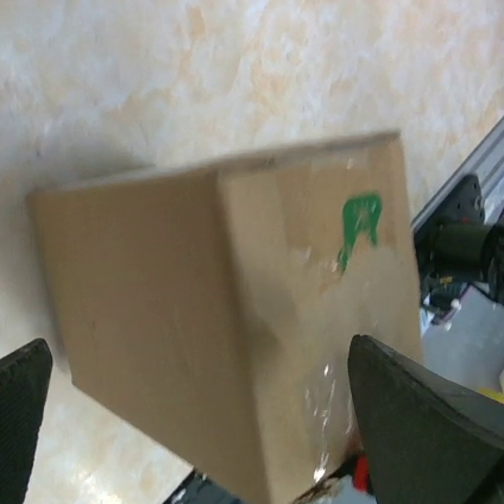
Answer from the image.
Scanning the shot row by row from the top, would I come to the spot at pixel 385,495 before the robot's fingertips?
No
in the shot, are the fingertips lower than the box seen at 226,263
Yes
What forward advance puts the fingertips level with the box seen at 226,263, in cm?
2.3 cm
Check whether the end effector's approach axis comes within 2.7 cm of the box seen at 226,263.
Yes
